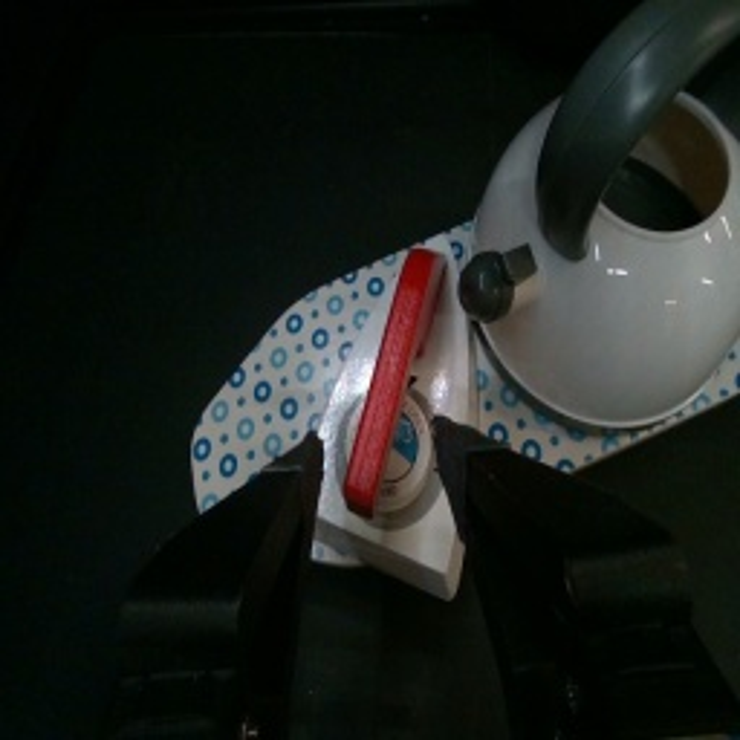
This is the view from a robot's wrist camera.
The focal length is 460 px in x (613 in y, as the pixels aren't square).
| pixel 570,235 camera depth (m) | 0.173 |
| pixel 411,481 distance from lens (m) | 0.193 |
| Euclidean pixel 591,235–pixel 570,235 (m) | 0.017 |
